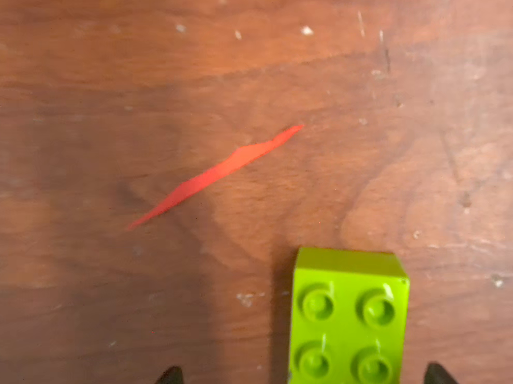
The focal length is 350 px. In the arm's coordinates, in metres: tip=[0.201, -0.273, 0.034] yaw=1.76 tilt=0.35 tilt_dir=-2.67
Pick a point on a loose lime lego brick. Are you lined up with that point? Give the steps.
Loose lime lego brick: at (348, 364)
Spot straight below the gripper: (308, 374)
Offset right in the image ≈ 0.011 m
Offset up in the image ≈ 0.003 m
Image right, in the arm's axes = (cos(yaw), sin(yaw)) = (cos(1.76), sin(1.76)) = (-0.188, 0.982)
Image up, in the arm's axes = (-sin(yaw), cos(yaw)) = (-0.982, -0.188)
Move = offset right × image right + offset up × image up = 0.011 × (-0.188, 0.982) + 0.003 × (-0.982, -0.188) = (-0.005, 0.010) m
Goal = tip + move = (0.201, -0.273) + (-0.005, 0.010) = (0.196, -0.263) m
Distance to move = √((-0.005)² + 0.010²) = 0.011 m
Lined up (within 0.02 m)? 0.011 < 0.02, so yes
